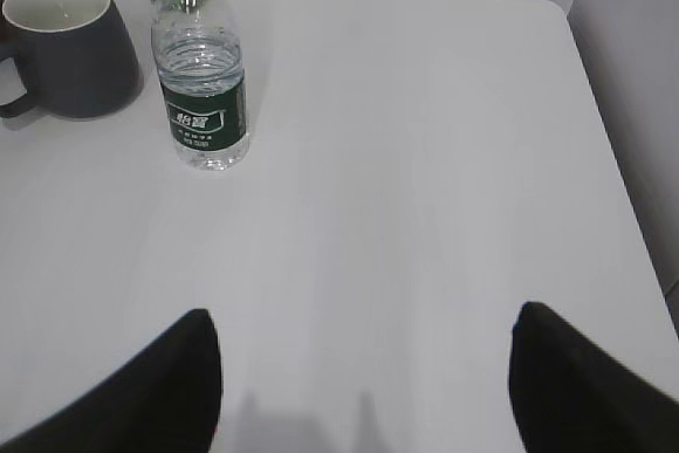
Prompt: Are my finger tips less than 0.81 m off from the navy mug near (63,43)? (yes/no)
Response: yes

